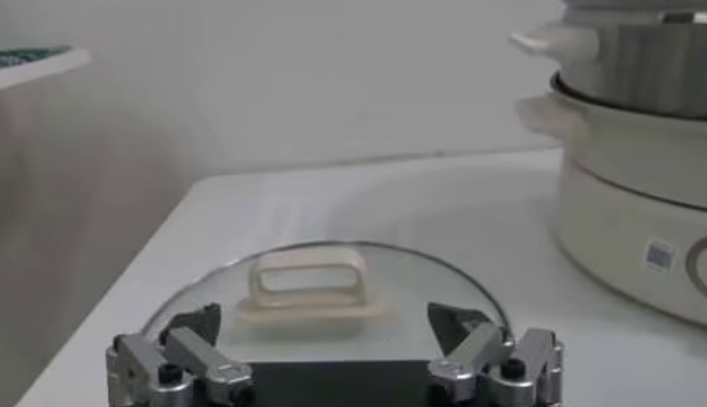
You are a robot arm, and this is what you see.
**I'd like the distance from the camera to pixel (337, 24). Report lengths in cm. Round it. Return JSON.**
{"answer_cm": 69}

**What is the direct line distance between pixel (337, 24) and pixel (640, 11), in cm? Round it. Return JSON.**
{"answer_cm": 43}

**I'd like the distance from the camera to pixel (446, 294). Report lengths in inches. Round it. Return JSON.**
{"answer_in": 17}

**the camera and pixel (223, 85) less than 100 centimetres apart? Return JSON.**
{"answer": true}

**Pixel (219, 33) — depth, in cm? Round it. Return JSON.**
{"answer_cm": 69}

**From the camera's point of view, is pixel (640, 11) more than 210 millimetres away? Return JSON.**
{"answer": true}

